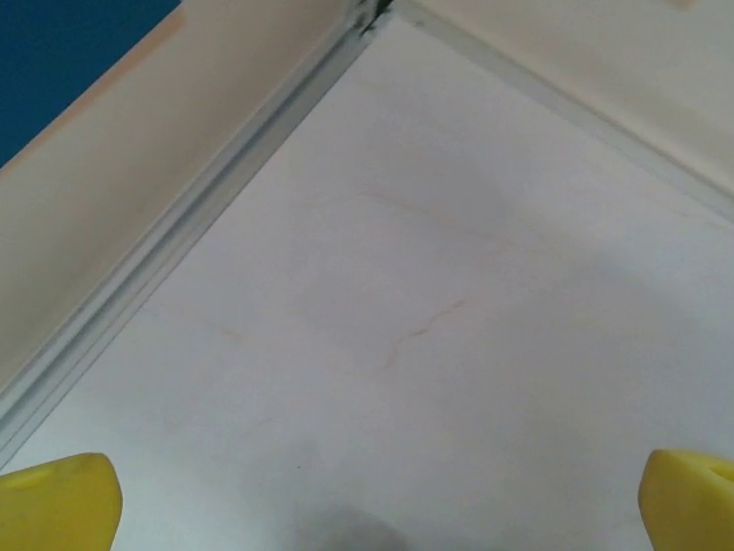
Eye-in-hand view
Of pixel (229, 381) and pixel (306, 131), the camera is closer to pixel (229, 381).
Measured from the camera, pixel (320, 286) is 0.42 m away.
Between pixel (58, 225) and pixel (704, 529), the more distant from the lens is pixel (58, 225).
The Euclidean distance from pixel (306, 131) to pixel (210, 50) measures 0.10 m.
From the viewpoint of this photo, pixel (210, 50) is 0.39 m away.
